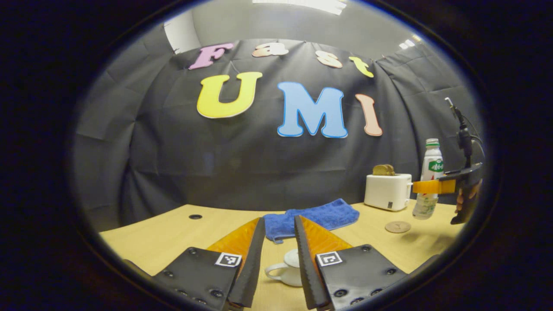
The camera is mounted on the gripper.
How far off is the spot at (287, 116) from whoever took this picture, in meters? 0.626m
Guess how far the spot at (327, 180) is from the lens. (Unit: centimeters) 63.4cm
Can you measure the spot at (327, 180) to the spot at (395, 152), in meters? 0.545m
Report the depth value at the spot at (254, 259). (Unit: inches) 2.5in
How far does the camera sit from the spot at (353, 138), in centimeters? 65.2cm
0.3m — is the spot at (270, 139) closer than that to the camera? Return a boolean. false
